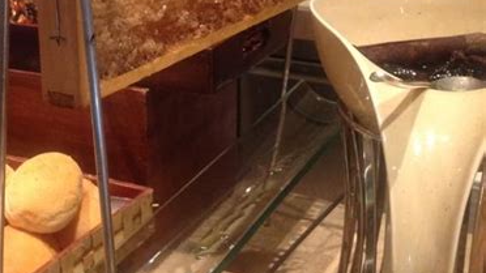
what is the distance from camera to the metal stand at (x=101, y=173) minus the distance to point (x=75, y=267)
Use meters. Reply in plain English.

I'd say -0.26 m.

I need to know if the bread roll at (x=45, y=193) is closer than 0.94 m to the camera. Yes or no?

No

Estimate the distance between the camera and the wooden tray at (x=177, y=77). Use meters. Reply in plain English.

About 1.39 m.

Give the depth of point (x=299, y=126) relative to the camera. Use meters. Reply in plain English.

Estimated at 1.55 m.

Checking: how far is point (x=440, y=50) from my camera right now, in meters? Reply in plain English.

Maybe 1.24 m.

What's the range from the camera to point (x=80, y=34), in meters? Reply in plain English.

I'd estimate 1.00 m.

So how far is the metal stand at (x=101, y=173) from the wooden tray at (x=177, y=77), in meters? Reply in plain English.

I'd say 0.40 m.

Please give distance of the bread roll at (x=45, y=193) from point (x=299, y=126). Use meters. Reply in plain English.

It's about 0.41 m.

